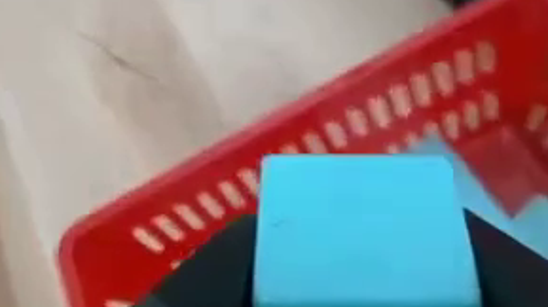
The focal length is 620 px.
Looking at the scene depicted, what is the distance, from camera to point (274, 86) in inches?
8.77

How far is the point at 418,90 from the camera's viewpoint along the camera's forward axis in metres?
0.17

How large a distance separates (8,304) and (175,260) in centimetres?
7.7

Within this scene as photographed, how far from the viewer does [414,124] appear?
18.0cm

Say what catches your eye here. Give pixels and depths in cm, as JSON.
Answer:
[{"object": "light-blue cube", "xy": [366, 277], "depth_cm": 8.1}]

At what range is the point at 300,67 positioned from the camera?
22.3 centimetres

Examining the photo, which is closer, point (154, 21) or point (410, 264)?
point (410, 264)

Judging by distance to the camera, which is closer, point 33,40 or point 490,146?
point 490,146

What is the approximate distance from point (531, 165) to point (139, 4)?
0.17 meters

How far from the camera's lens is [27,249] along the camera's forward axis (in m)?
0.23

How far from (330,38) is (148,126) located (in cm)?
7.6

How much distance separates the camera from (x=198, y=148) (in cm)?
22.2

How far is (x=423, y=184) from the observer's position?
0.302 ft

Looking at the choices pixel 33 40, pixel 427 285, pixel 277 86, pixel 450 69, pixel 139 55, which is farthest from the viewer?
pixel 33 40

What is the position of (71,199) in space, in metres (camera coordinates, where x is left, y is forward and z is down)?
(0.075, 0.229, 0.017)

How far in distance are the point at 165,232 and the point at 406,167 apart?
98mm

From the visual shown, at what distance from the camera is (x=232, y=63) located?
232mm

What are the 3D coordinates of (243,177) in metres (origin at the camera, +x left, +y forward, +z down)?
(0.008, 0.170, 0.006)
